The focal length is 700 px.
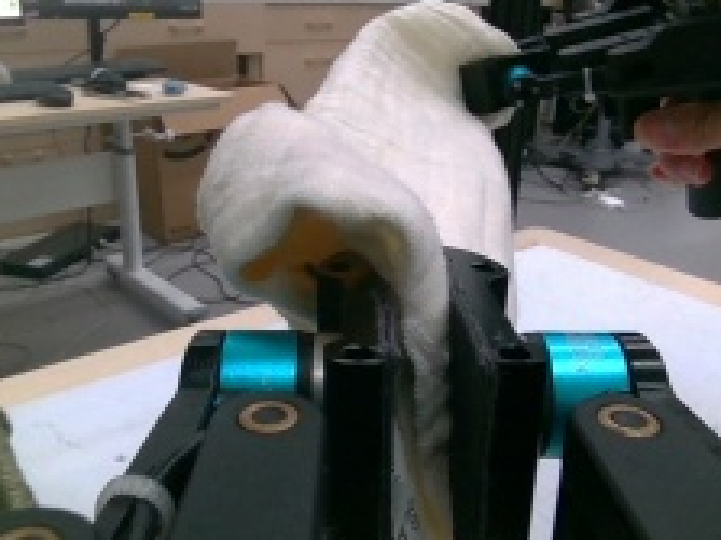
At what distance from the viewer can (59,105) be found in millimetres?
1521

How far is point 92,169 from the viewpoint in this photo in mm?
1989

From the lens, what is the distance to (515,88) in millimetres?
314

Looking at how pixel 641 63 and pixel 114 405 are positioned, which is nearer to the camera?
pixel 641 63

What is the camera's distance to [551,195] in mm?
3408

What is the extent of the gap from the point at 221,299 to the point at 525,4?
3.980ft

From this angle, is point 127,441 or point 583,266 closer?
point 127,441

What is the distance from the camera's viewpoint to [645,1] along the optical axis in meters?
0.33

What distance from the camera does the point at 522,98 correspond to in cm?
31.6

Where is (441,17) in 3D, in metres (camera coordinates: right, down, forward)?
(0.036, -0.113, 0.315)

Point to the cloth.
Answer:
(363, 150)

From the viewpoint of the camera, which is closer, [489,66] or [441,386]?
[441,386]

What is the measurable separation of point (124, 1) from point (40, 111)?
20.86 inches

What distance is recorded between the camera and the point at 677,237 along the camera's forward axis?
2.93 m

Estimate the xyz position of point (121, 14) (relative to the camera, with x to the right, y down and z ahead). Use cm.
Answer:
(-63.3, -67.5, 183.4)

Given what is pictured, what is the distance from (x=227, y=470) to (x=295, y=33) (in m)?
3.14

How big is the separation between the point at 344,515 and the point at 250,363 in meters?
0.02

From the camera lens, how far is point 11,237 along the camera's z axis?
8.338 feet
